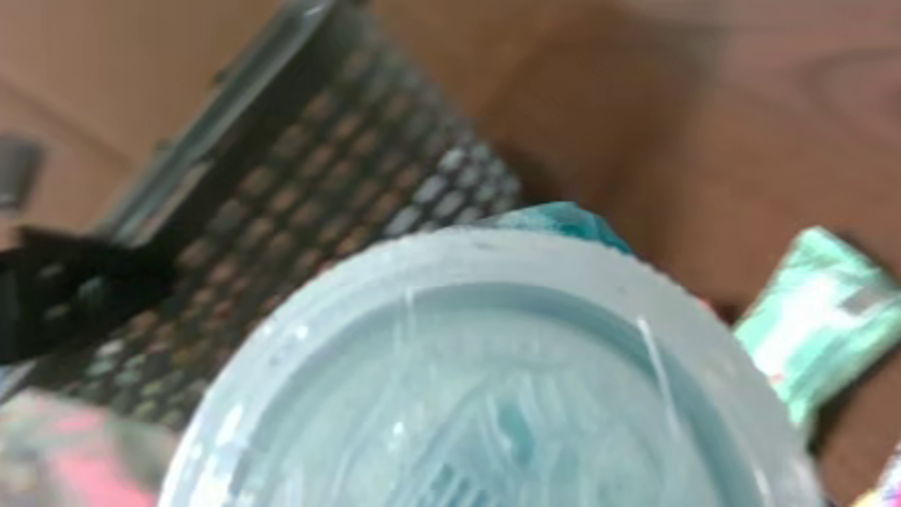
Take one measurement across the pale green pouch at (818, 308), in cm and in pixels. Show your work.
Physical size ≈ 6.8 cm
Endpoints: (780, 267), (870, 363)
Apparent size = √((870 - 780)² + (363 - 267)²) = 132 px
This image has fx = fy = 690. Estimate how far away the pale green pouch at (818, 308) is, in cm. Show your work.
Depth = focal length × physical size / apparent size = 690 × 6.8 / 132 = 35.5 cm
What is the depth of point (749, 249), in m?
0.450
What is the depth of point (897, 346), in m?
0.344
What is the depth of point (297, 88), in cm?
47.8
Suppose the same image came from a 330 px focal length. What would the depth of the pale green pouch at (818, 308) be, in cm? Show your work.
Depth = focal length × physical size / apparent size = 330 × 6.8 / 132 = 17.0 cm
